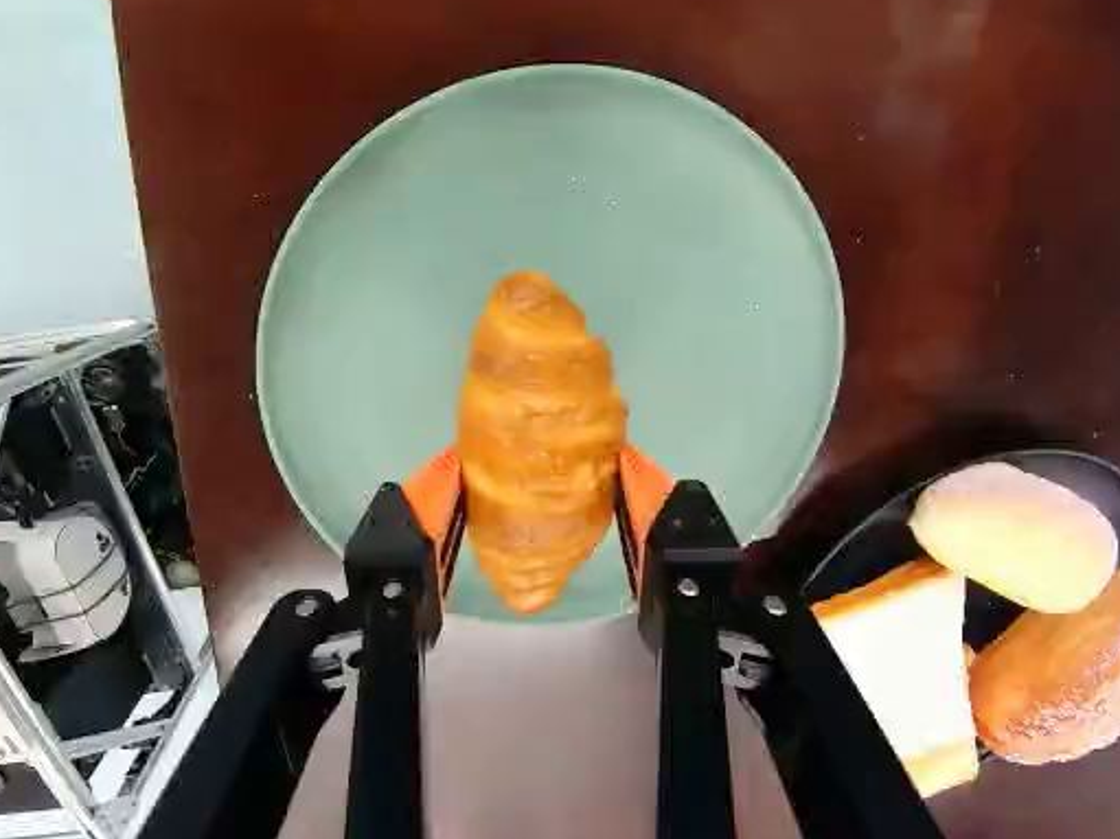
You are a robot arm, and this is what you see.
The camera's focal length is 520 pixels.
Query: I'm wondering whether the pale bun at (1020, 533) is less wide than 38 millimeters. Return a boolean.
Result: false
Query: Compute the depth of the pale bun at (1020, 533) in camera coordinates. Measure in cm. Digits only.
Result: 23.8
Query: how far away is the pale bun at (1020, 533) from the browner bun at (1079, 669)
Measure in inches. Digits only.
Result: 4.5
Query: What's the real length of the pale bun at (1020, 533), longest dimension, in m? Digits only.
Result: 0.099
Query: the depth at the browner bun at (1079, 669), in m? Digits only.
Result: 0.270
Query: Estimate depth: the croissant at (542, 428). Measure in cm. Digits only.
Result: 15.6
